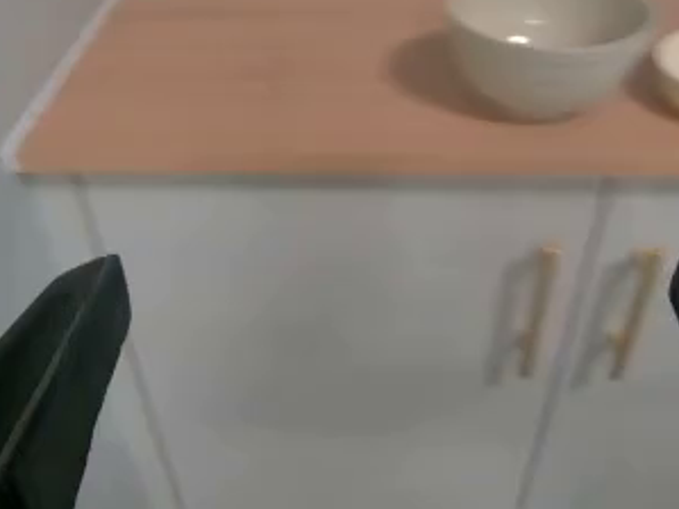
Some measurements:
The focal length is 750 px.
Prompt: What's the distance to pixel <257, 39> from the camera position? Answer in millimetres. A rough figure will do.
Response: 622

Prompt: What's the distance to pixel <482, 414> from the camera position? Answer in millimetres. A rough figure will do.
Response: 683

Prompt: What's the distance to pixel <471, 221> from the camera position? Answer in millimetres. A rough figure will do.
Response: 539

